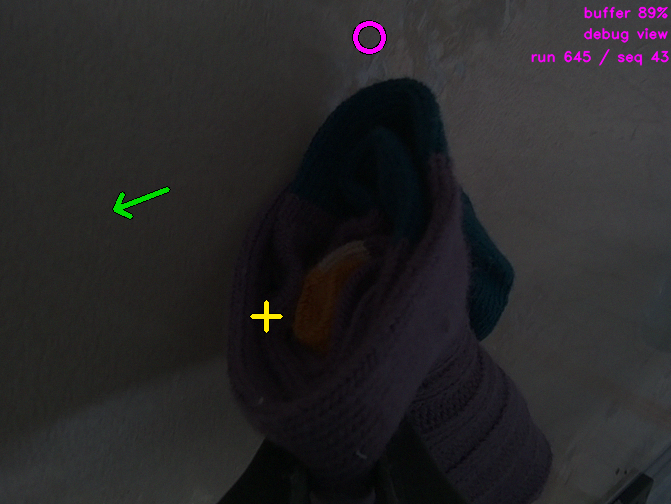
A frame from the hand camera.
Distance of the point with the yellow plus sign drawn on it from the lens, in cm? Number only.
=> 8.8
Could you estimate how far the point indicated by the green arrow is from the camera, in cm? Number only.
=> 8.2
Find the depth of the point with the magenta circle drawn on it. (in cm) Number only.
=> 10.4
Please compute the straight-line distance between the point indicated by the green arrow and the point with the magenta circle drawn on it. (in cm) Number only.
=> 7.0
